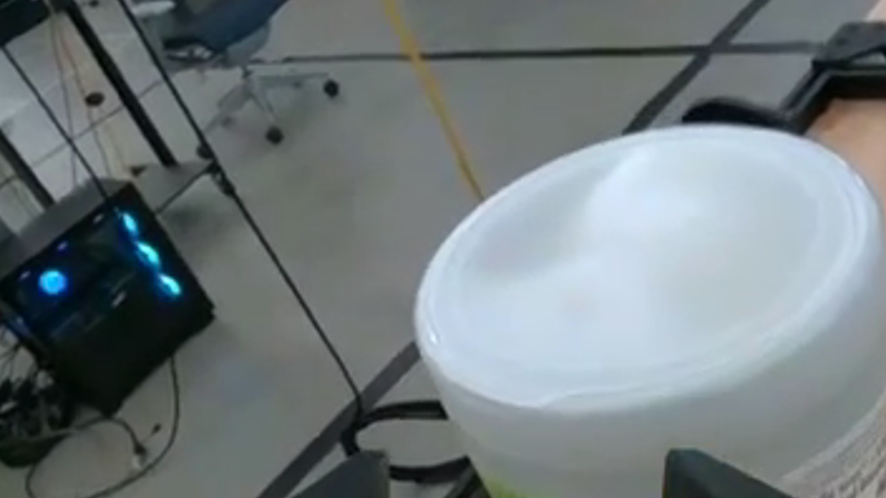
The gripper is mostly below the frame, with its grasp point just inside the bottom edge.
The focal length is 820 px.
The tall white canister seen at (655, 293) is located 72 mm from the end effector's fingertips.
